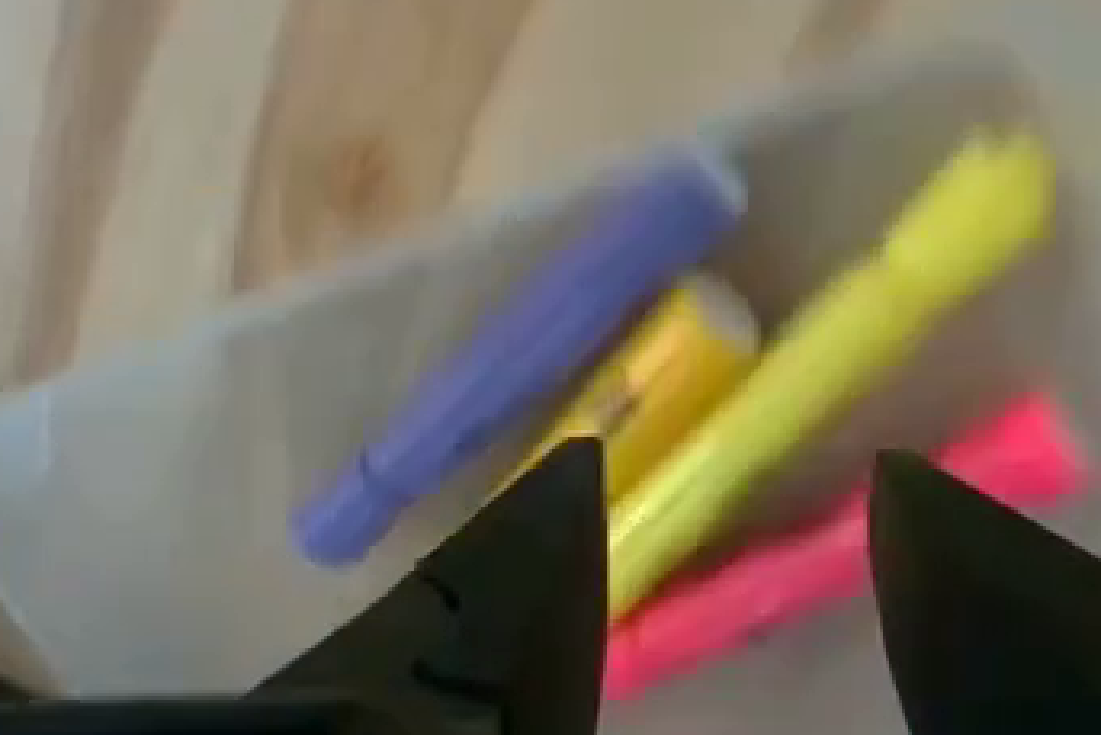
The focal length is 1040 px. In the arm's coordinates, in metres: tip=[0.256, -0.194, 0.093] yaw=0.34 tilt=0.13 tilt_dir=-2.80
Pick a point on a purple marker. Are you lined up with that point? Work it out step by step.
Purple marker: at (656, 232)
Spot straight below the gripper: (773, 250)
Error right in the picture: about -0.022 m
Error up in the picture: about 0.005 m
Picture right, in the arm's axes = (cos(yaw), sin(yaw)) = (cos(0.34), sin(0.34)) = (0.943, 0.333)
Picture up, in the arm's axes = (-sin(yaw), cos(yaw)) = (-0.333, 0.943)
Move = error right * picture right + error up * picture up = -0.022 * (0.943, 0.333) + 0.005 * (-0.333, 0.943) = (-0.022, -0.003) m
New position = tip + move = (0.256, -0.194) + (-0.022, -0.003) = (0.234, -0.197) m
Distance to move = sqrt((-0.022)^2 + (-0.003)^2) = 0.022 m
Lined up (within 0.02 m)? 0.022 >= 0.02, so no
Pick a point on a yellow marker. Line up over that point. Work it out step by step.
Yellow marker: at (685, 354)
Spot straight below the gripper: (773, 250)
Error right in the picture: about -0.015 m
Error up in the picture: about -0.016 m
Picture right, in the arm's axes = (cos(yaw), sin(yaw)) = (cos(0.34), sin(0.34)) = (0.943, 0.333)
Picture up, in the arm's axes = (-sin(yaw), cos(yaw)) = (-0.333, 0.943)
Move = error right * picture right + error up * picture up = -0.015 * (0.943, 0.333) + (-0.016) * (-0.333, 0.943) = (-0.009, -0.020) m
New position = tip + move = (0.256, -0.194) + (-0.009, -0.020) = (0.247, -0.214) m
Distance to move = sqrt((-0.009)^2 + (-0.020)^2) = 0.022 m
Already lined up (within 0.02 m)? 0.022 >= 0.02, so no
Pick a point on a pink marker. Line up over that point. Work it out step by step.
Pink marker: at (1012, 457)
Spot straight below the gripper: (773, 250)
Error right in the picture: about 0.043 m
Error up in the picture: about -0.031 m
Picture right, in the arm's axes = (cos(yaw), sin(yaw)) = (cos(0.34), sin(0.34)) = (0.943, 0.333)
Picture up, in the arm's axes = (-sin(yaw), cos(yaw)) = (-0.333, 0.943)
Move = error right * picture right + error up * picture up = 0.043 * (0.943, 0.333) + (-0.031) * (-0.333, 0.943) = (0.051, -0.015) m
New position = tip + move = (0.256, -0.194) + (0.051, -0.015) = (0.307, -0.209) m
Distance to move = sqrt(0.051^2 + (-0.015)^2) = 0.053 m
Already lined up (within 0.02 m)? 0.053 >= 0.02, so no
